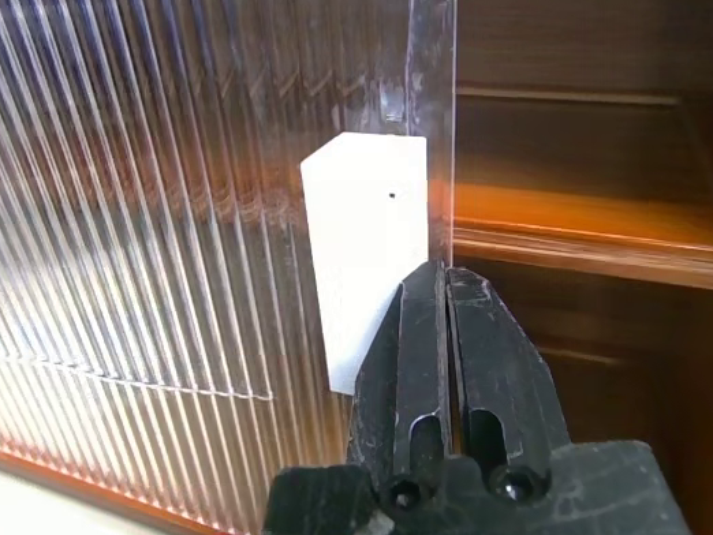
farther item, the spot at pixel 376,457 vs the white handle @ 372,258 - The white handle @ 372,258.
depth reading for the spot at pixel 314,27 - 11.5 cm.
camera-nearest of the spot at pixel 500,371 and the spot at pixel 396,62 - The spot at pixel 500,371.
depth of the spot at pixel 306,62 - 11.8 cm.
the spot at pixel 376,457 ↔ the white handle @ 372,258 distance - 4.8 cm.
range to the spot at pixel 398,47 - 10.8 cm.
